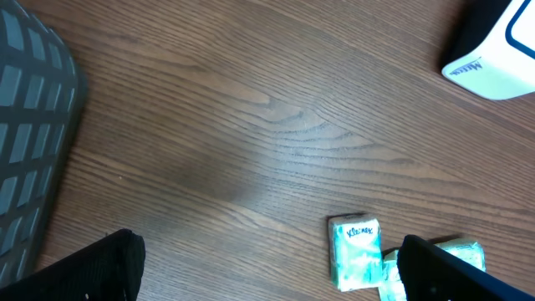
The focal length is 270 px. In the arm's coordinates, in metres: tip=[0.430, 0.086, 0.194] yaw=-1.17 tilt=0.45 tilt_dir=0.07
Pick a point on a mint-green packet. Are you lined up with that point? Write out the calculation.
Mint-green packet: at (354, 229)
Spot straight below the gripper: (239, 176)
Error right in the image ≈ 0.119 m
Error up in the image ≈ -0.055 m
Image right, in the arm's axes = (cos(yaw), sin(yaw)) = (cos(-1.17), sin(-1.17)) = (0.390, -0.921)
Image up, in the arm's axes = (-sin(yaw), cos(yaw)) = (0.921, 0.390)
Move = error right × image right + error up × image up = 0.119 × (0.390, -0.921) + (-0.055) × (0.921, 0.390) = (-0.004, -0.131) m
Goal = tip + move = (0.430, 0.086) + (-0.004, -0.131) = (0.426, -0.045) m
Distance to move = √((-0.004)² + (-0.131)²) = 0.131 m
Lined up (within 0.02 m)? 0.131 ≥ 0.02, so no
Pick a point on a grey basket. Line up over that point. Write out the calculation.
Grey basket: at (43, 87)
Spot straight below the gripper: (239, 176)
Error right in the image ≈ -0.138 m
Error up in the image ≈ 0.074 m
Image right, in the arm's axes = (cos(yaw), sin(yaw)) = (cos(-1.17), sin(-1.17)) = (0.390, -0.921)
Image up, in the arm's axes = (-sin(yaw), cos(yaw)) = (0.921, 0.390)
Move = error right × image right + error up × image up = -0.138 × (0.390, -0.921) + 0.074 × (0.921, 0.390) = (0.014, 0.156) m
Goal = tip + move = (0.430, 0.086) + (0.014, 0.156) = (0.444, 0.242) m
Distance to move = √(0.014² + 0.156²) = 0.157 m
Lined up already (within 0.02 m)? 0.157 ≥ 0.02, so no
